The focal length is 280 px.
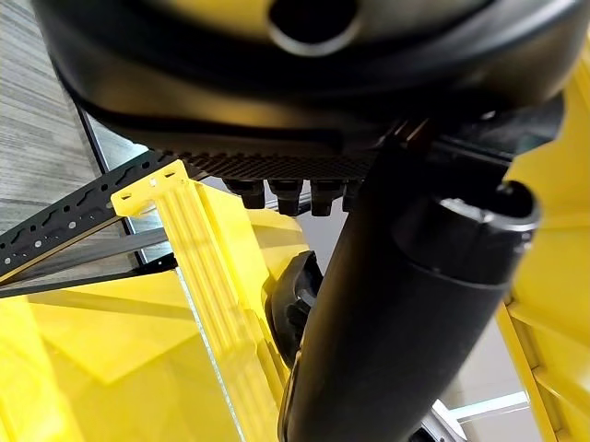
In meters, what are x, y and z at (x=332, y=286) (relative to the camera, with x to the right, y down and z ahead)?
(0.005, 0.013, 0.065)

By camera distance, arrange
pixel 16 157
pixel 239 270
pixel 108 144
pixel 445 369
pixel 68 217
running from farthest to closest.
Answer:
pixel 108 144 → pixel 16 157 → pixel 68 217 → pixel 239 270 → pixel 445 369

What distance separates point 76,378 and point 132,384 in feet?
0.40

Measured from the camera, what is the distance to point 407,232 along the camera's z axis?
0.160 ft

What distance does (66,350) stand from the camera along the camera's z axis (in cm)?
45.1

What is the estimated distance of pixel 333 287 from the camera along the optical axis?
6.4 centimetres

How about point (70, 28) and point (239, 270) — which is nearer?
point (70, 28)

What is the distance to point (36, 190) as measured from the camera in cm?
66.7

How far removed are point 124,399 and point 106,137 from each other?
77.2 centimetres

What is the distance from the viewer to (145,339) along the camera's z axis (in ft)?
2.02

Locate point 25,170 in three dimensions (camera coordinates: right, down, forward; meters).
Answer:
(-0.674, -0.144, 0.656)

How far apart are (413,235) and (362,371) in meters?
0.03

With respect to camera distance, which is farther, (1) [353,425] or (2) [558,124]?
(1) [353,425]

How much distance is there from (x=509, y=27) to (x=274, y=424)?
0.29m

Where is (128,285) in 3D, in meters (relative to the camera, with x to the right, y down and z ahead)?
(-0.407, 0.123, 0.630)

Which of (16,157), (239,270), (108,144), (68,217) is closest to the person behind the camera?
(239,270)

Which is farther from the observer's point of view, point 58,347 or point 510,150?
point 58,347

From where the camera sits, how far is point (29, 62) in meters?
0.74

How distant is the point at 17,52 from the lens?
0.71 metres

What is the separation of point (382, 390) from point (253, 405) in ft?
0.75

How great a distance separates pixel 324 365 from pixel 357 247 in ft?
0.10

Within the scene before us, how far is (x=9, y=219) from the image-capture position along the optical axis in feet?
1.95

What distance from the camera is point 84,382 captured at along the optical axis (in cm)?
45.9
